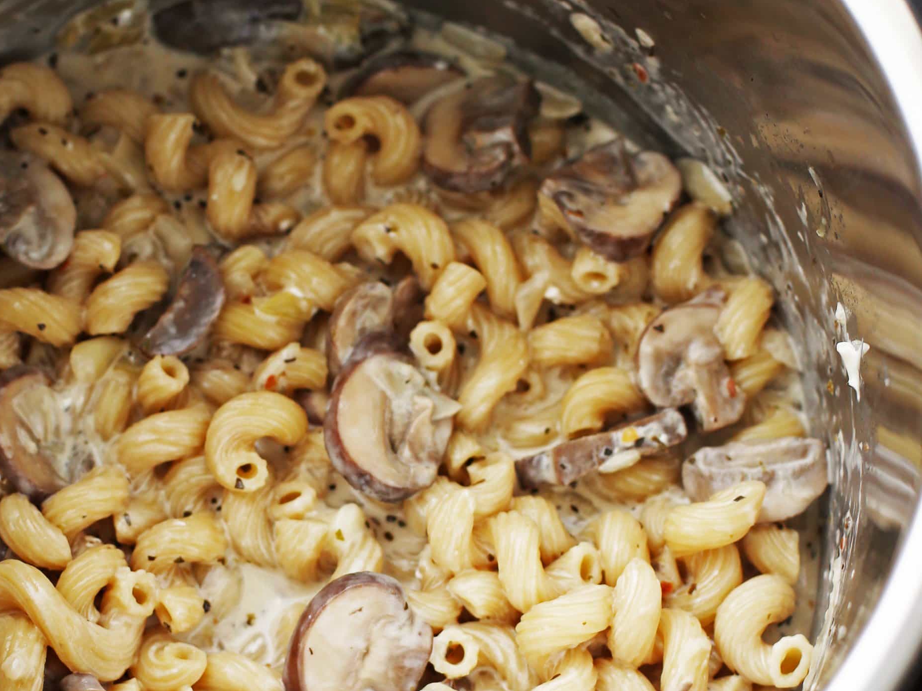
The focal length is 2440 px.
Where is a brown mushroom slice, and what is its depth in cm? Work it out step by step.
Pixel: (601, 450)
Edges: (515, 478), (687, 423)
Span in pixels = sqrt((687 - 515)^2 + (478 - 423)^2) = 181 px
Real span ≈ 3.4 cm
Depth = focal length * real span / span in pixels = 2440 * 3.4 / 181 = 45.8 cm
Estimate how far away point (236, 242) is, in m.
0.489
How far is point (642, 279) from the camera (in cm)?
47.9
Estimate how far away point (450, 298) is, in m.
0.470
